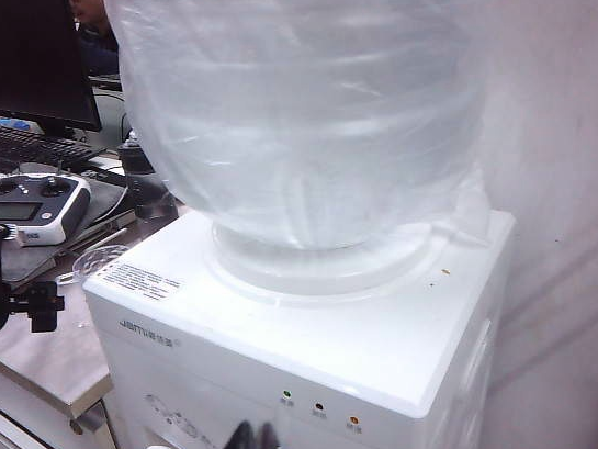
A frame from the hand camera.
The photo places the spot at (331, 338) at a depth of 33.7 centimetres.
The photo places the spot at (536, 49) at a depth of 44.2 centimetres.
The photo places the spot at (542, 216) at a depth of 50.0 centimetres.
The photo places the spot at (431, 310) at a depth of 35.6 centimetres.
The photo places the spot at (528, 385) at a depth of 59.4 centimetres.
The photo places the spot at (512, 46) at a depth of 45.1 centimetres.
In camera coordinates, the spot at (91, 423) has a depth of 61.6 centimetres.
